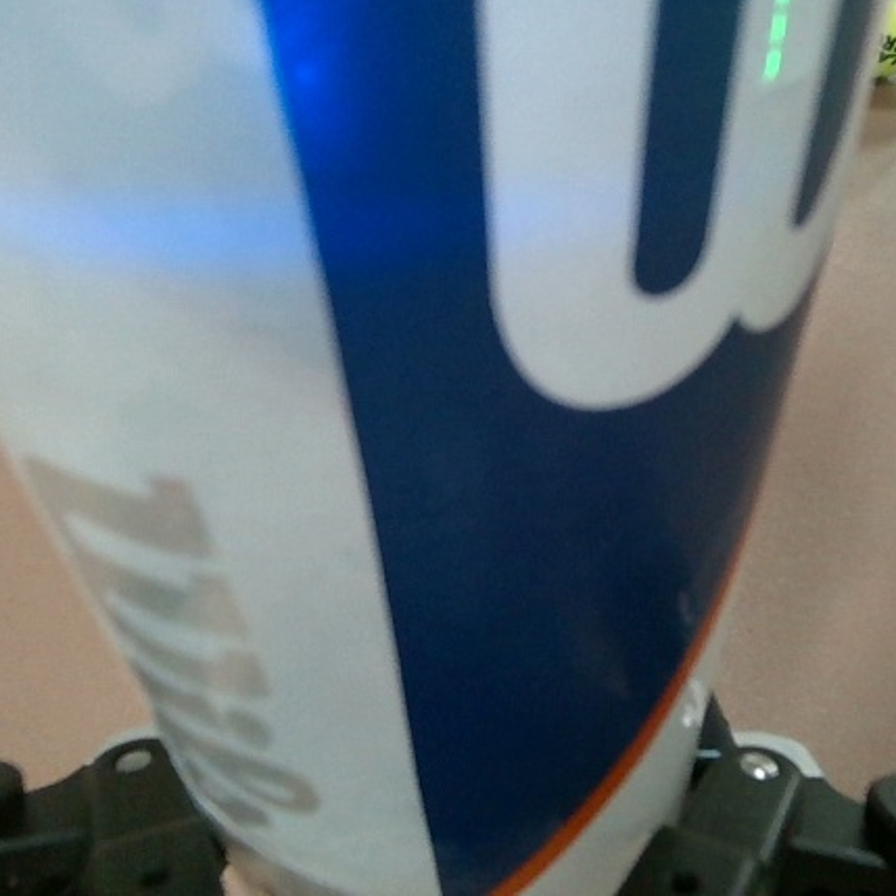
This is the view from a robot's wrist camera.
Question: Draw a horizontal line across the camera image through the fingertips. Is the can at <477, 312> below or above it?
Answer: above

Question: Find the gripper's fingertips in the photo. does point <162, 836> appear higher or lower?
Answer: lower

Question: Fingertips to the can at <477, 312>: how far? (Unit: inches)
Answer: 4.8 in

